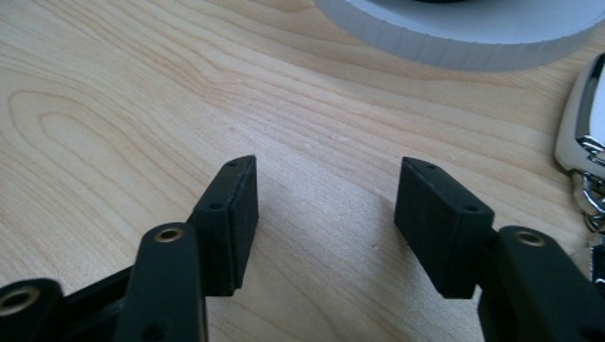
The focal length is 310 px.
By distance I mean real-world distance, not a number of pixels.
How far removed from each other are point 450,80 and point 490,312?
0.108 meters

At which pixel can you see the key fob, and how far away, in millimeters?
[585, 134], 106 millimeters

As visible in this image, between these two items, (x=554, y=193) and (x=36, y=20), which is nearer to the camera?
(x=554, y=193)

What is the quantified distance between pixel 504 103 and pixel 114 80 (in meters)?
0.174

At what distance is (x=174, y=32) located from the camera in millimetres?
158

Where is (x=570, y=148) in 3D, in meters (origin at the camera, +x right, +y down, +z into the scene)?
(0.096, -0.008, 0.110)

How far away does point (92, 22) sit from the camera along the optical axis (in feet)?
0.532

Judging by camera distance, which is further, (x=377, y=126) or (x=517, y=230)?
(x=377, y=126)

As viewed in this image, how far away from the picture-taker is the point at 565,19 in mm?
141

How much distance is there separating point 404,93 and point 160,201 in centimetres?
10.9

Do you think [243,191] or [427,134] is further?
[427,134]

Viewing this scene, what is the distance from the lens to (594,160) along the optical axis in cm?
10.5

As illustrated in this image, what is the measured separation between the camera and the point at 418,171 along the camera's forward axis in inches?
3.30

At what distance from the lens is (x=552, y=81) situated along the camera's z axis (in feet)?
0.462

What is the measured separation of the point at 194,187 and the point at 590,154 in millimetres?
138

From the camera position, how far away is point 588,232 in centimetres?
10.6

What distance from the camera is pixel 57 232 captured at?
0.345 ft

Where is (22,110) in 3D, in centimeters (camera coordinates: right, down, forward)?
(-12.0, -2.6, 13.2)
